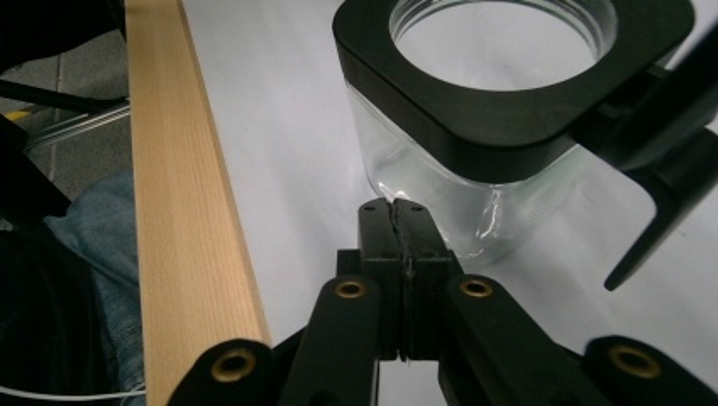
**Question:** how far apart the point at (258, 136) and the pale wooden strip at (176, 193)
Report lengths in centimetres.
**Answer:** 5.3 cm.

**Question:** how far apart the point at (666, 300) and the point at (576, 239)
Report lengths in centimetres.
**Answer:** 3.7 cm.

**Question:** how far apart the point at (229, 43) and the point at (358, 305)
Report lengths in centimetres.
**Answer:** 23.9 cm.

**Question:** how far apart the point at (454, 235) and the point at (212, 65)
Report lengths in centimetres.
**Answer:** 19.1 cm.

